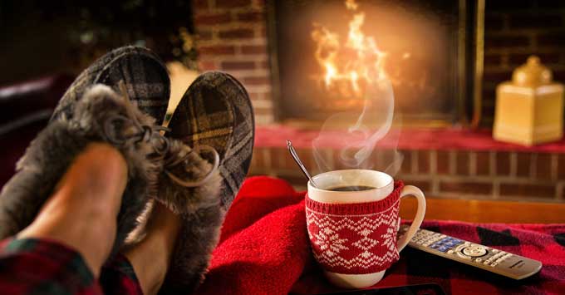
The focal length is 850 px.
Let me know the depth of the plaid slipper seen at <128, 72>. 89.2 cm
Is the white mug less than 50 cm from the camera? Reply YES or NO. NO
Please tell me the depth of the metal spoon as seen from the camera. 80.1 cm
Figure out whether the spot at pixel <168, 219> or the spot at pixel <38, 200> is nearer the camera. The spot at pixel <38, 200>
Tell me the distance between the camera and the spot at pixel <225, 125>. 91.4 cm
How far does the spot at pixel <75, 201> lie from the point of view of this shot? 68.2 cm
